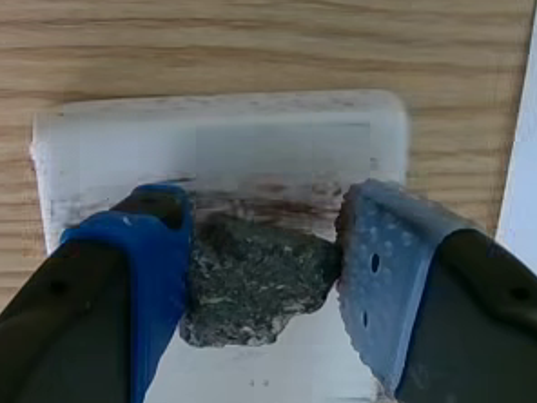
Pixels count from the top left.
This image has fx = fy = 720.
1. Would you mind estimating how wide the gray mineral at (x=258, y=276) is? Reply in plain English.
25 millimeters or so.
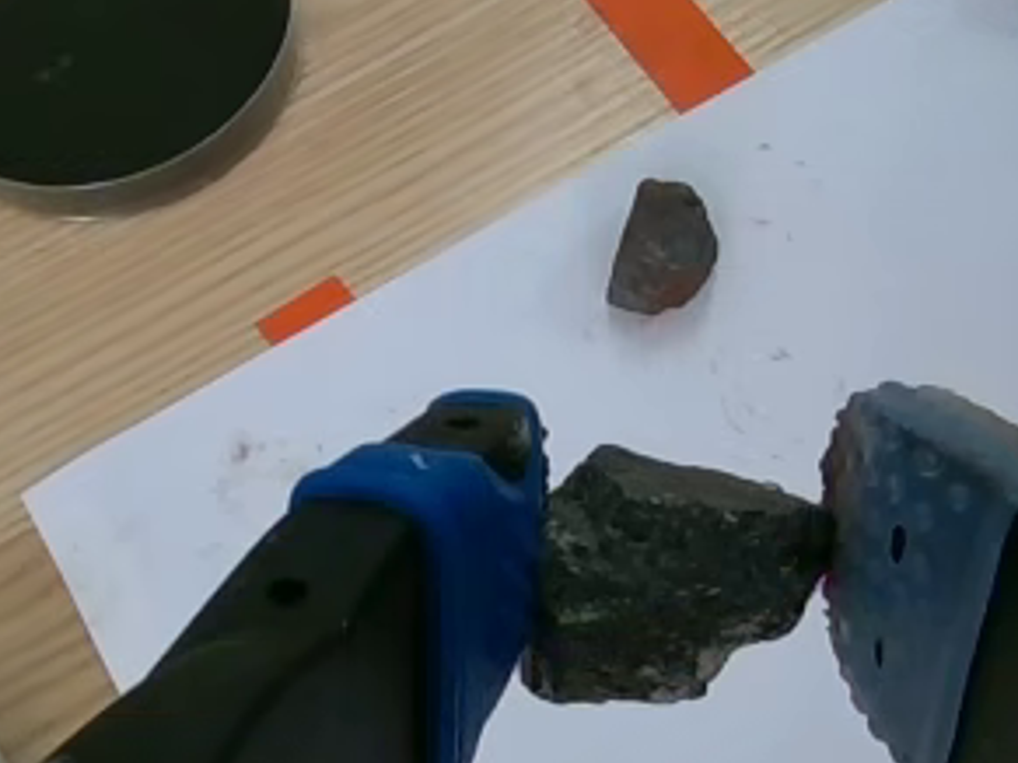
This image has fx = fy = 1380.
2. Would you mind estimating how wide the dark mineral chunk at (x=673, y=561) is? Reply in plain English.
27 millimeters or so.
